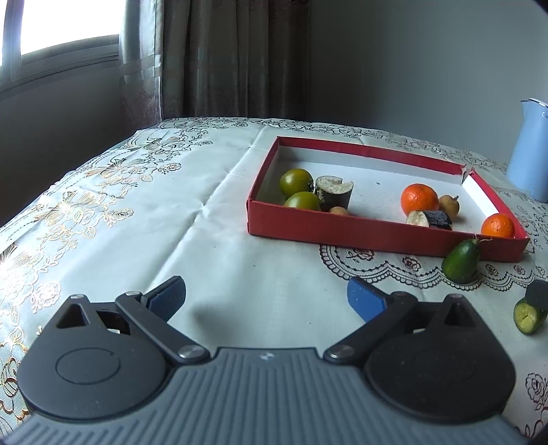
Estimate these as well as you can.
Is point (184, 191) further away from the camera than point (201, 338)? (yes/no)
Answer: yes
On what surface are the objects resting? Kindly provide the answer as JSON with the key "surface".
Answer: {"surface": "table covered with a white patterned cloth"}
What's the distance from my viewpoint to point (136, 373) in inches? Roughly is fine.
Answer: 2 inches
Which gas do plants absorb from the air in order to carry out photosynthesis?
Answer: Carbon dioxide
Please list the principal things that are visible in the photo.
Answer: Red-edged tray, fruit-like items, patterned tablecloth, black gripper, curtain, blue jug
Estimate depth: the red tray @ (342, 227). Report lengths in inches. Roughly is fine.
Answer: 8 inches
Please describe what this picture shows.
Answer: The picture shows a black robotic gripper in front of a table with a white patterned cloth, on which a red-edged tray holds several orange, green and brown items, with a few further objects nearby.
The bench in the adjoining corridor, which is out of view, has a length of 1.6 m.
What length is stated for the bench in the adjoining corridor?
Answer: The stated length of the bench is 1.6 m.
